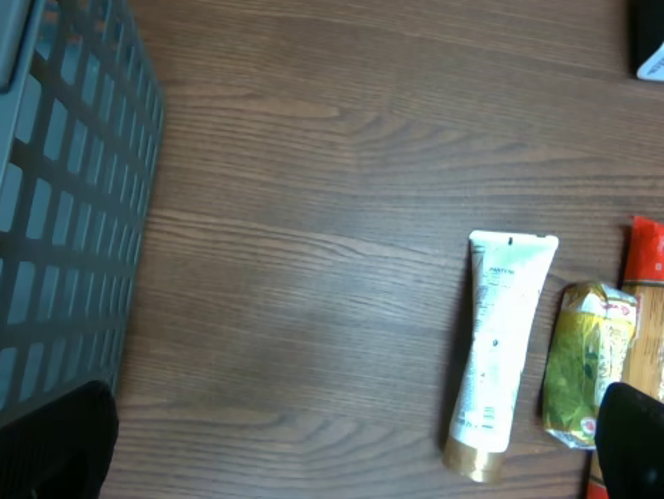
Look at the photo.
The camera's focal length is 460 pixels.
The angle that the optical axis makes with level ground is 82 degrees.
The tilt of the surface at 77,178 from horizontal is 86 degrees.
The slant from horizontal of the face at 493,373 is 8 degrees.
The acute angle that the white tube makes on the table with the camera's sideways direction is 72 degrees.
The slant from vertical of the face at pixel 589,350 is 31 degrees.
